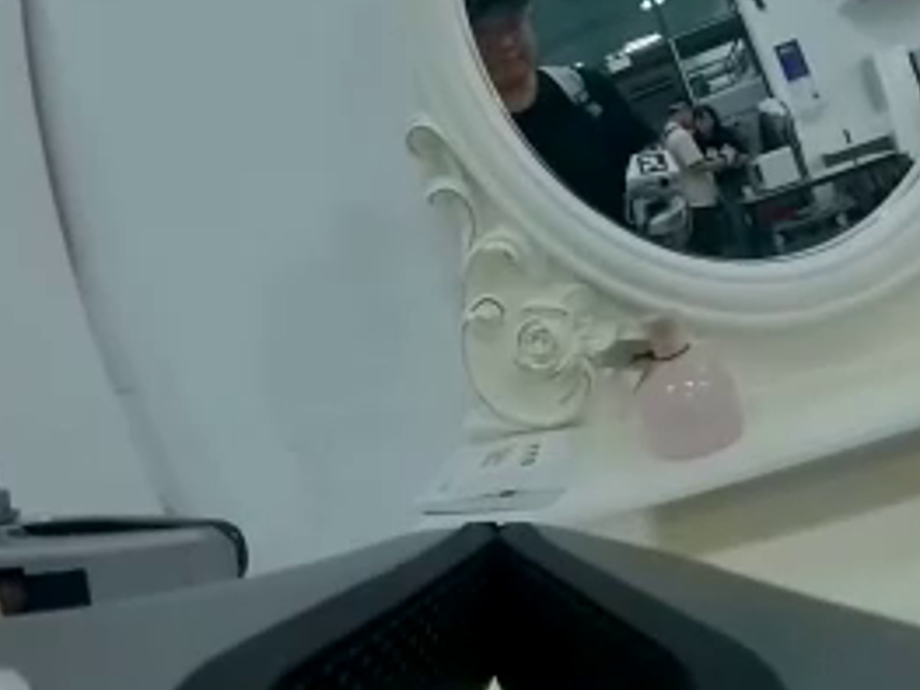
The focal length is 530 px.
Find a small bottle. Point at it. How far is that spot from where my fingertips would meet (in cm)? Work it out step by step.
Where the fingertips would meet: at (481, 523), depth ≈ 10.7 cm
Small bottle: at (694, 411), depth ≈ 36.9 cm
Ahead = object depth − fingertip depth = 36.9 − 10.7 = 26.2 cm
Right of the fingertips ≈ 13.8 cm
Down from the fingertips ≈ 4.7 cm
Straight-line distance = √(ahead² + right² + down²) = √(26.2² + 13.8² + 4.7²) = 30.0 cm
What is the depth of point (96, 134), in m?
0.67
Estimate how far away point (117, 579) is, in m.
0.13
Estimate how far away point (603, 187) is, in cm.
46.6
